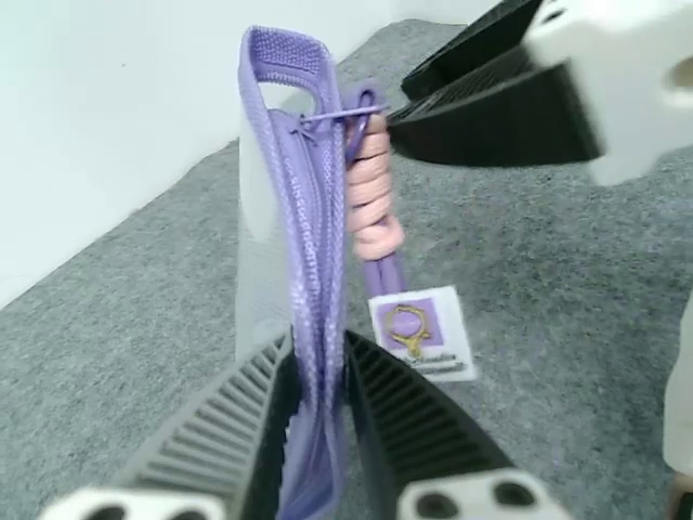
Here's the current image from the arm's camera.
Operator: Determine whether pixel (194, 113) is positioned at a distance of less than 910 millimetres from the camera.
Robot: yes
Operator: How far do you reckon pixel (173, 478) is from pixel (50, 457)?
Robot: The 3D distance between pixel (173, 478) and pixel (50, 457) comes to 301 millimetres.
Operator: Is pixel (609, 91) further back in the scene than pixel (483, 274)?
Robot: no
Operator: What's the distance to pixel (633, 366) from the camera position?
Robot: In this image, the depth of pixel (633, 366) is roughly 265 millimetres.
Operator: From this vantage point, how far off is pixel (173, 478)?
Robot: Seen from the camera, pixel (173, 478) lies at a depth of 79 millimetres.
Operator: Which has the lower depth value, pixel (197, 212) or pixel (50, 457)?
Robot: For pixel (197, 212) versus pixel (50, 457), closer to the camera is pixel (50, 457).
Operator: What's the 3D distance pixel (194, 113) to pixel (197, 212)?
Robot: The direct distance between pixel (194, 113) and pixel (197, 212) works out to 141 millimetres.
